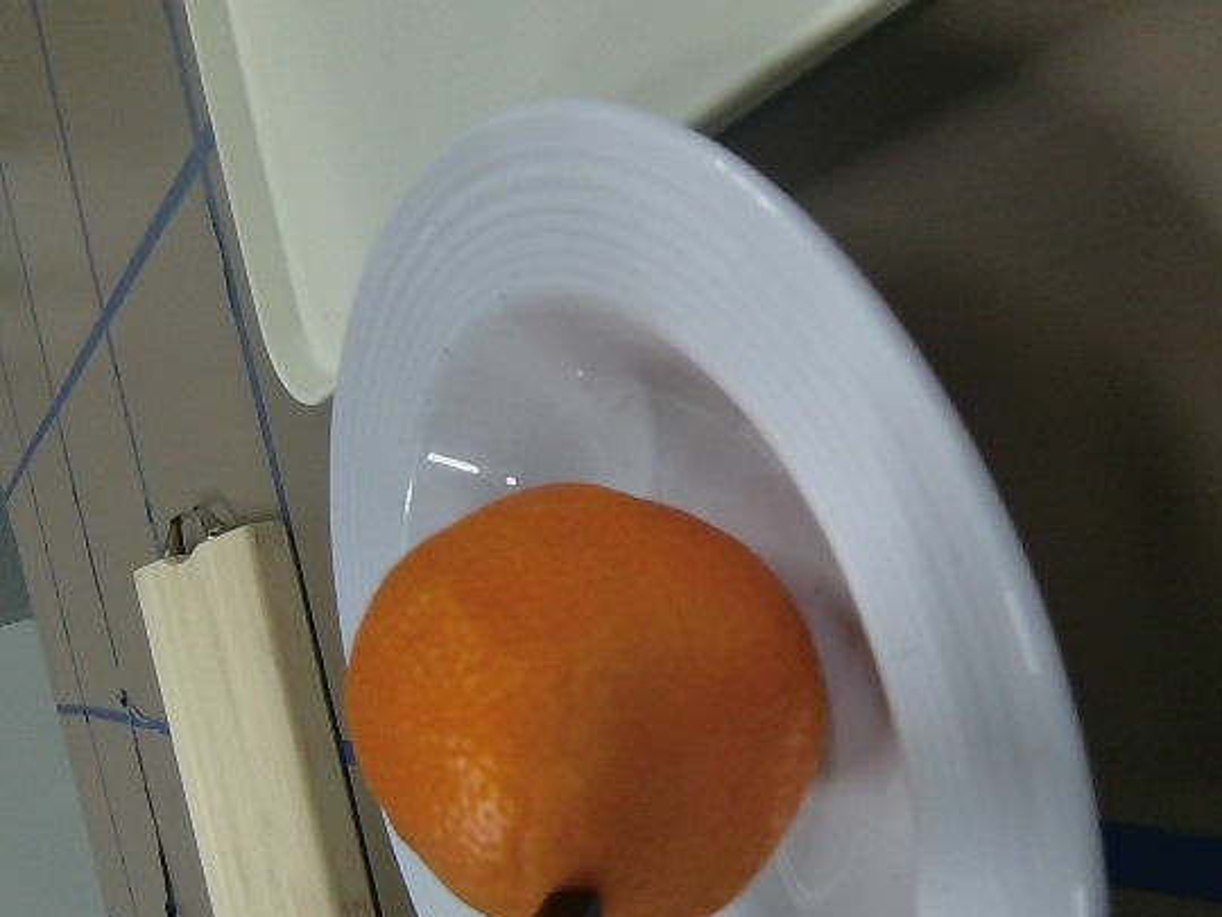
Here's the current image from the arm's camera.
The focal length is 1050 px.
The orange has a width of 7.1 cm.
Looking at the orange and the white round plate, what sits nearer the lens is the orange.
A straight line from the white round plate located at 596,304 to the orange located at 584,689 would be 6.4 cm long.
